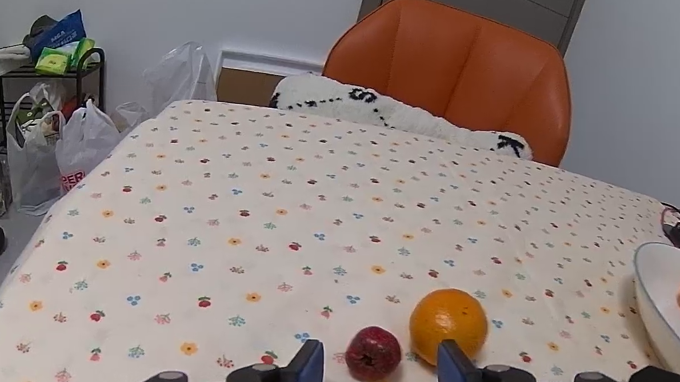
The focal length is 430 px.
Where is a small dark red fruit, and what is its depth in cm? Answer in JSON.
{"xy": [373, 362], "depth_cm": 18.3}
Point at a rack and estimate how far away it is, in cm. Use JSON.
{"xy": [78, 85], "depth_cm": 117.6}
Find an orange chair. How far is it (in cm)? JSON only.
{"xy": [453, 67], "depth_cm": 77.7}
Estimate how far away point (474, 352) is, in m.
0.199
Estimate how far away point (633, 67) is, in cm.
120.2
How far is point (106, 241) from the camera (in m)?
0.210
